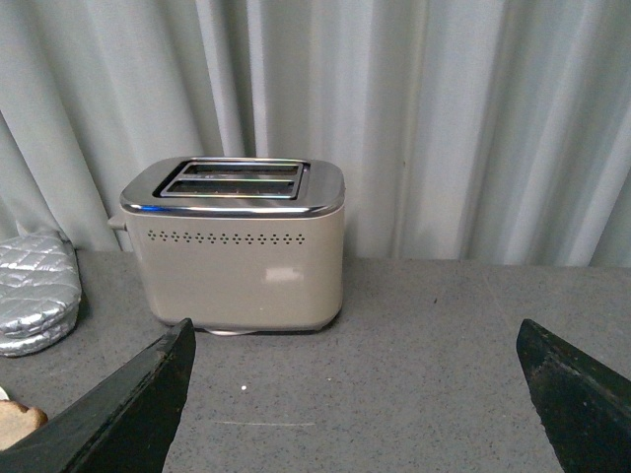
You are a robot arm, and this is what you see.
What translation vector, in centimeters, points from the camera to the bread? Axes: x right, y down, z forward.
(-28.7, 17.2, 37.5)
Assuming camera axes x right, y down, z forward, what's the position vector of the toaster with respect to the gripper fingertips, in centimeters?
(-9.0, -2.7, 31.4)
